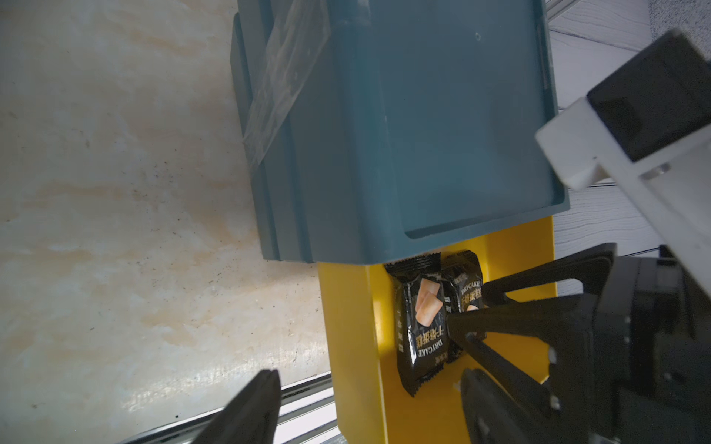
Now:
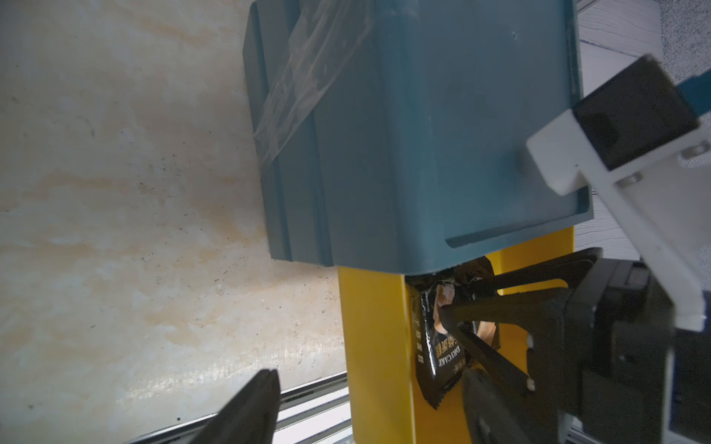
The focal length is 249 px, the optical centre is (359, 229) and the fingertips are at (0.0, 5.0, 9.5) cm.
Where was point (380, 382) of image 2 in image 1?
[358, 372]
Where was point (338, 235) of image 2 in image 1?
[315, 232]
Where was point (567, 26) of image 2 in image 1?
[536, 24]
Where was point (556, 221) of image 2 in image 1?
[529, 212]
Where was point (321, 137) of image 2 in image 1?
[295, 139]
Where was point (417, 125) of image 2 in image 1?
[373, 125]
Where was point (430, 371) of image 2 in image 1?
[410, 360]
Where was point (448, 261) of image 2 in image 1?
[408, 251]
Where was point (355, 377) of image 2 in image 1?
[337, 370]
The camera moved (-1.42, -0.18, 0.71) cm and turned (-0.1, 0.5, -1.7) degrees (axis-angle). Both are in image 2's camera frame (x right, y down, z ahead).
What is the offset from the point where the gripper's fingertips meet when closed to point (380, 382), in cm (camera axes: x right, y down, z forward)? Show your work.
Same point in image 1: (358, 372)
Lens distortion: small
Without the rotation = (358, 372) rotated by (0.1, -0.5, 1.7) degrees = (352, 371)
Disparity in x = 352 − 380 = -28 px
Pixels from centre = 352 − 359 = -7 px
Depth = (focal length × move right − pixels from centre × move ahead) / disparity = (249 × (-1.42) − (-7) × 0.71) / (-28) = (-353.58 − (-4.97)) / (-28) = -348.61 / (-28) = 12.5 cm
Right of the camera ≈ 1.0 cm
Down from the camera ≈ 7.2 cm
Offset = (right, down, depth) − fingertips = (1.0, 7.2, 12.5) − (0.0, 5.0, 9.5) = (1.0, 2.2, 3.0) cm
Is that point where the fingertips would close? no
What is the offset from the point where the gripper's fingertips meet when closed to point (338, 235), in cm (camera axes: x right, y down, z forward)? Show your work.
Same point in image 1: (315, 232)
Lens distortion: small
Without the rotation = (315, 232) rotated by (0.1, -0.5, 1.7) degrees = (313, 230)
Disparity in x = 313 − 338 = -25 px
Pixels from centre = 313 − 359 = -46 px
Depth = (focal length × move right − pixels from centre × move ahead) / disparity = (249 × (-1.42) − (-46) × 0.71) / (-25) = (-353.58 − (-32.66)) / (-25) = -320.92 / (-25) = 12.8 cm
Right of the camera = (x − centre x) × depth / focal length = (338 − 359) × 12.8 / 249 = -1.1 cm
Down from the camera = (y − centre y) × depth / focal length = (235 − 229) × 12.8 / 249 = 0.3 cm
Offset = (right, down, depth) − fingertips = (-1.1, 0.3, 12.8) − (0.0, 5.0, 9.5) = (-1.1, -4.7, 3.3) cm
Is that point where the fingertips would close? no
